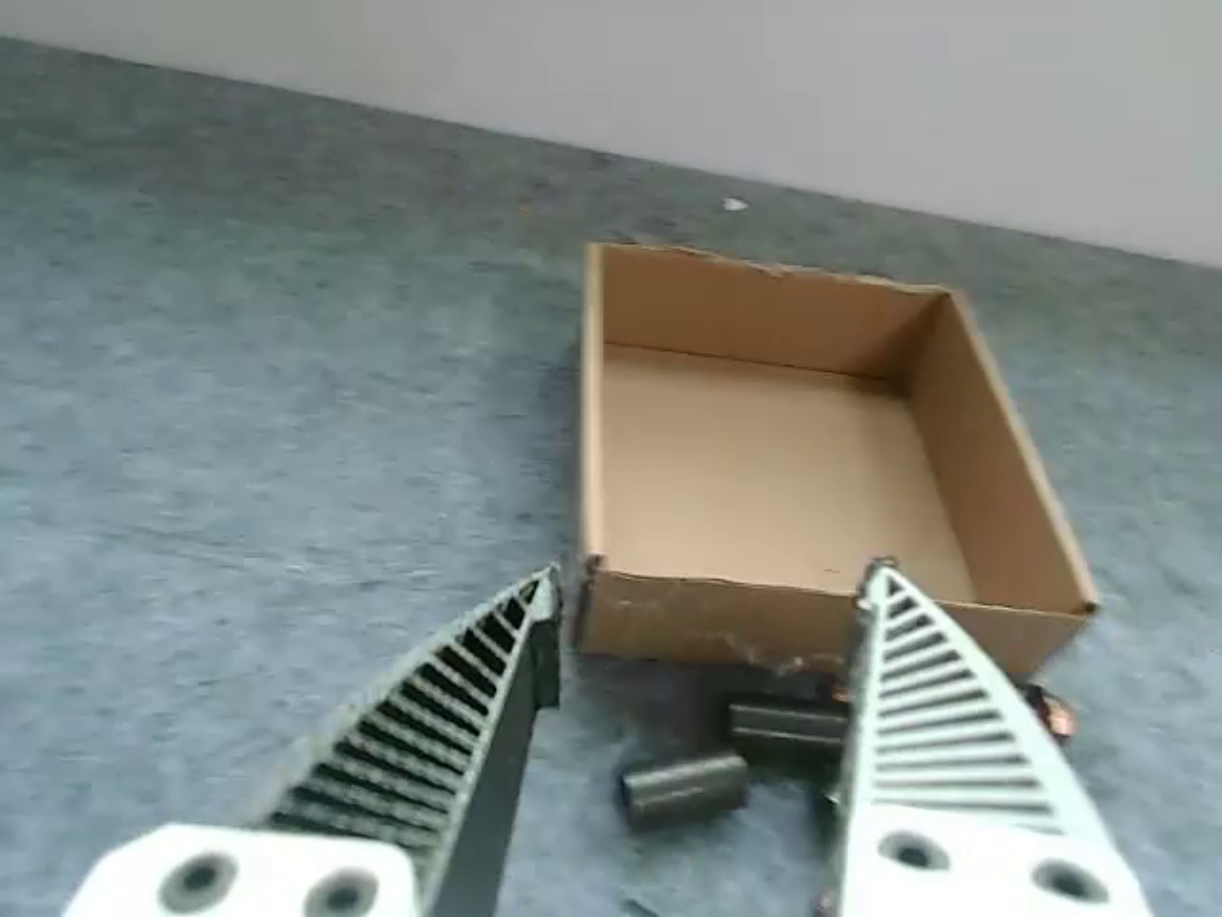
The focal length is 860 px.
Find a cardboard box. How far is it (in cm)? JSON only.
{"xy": [791, 425], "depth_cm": 35.4}
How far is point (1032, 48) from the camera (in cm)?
42.6
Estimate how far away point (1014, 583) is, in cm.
28.7
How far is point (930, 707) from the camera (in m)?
0.10
